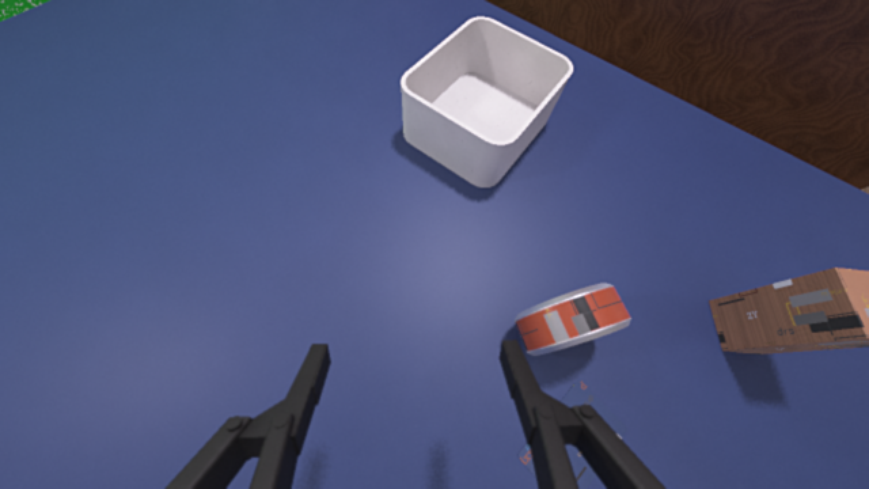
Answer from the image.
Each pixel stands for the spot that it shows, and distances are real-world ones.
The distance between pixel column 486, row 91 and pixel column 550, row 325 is 327 mm.
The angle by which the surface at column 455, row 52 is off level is 90 deg.
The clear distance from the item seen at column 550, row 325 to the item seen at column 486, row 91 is 148 mm.
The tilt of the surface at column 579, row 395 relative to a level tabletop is 0 deg.
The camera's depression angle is 66 deg.
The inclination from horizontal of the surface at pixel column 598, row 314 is 0 deg.
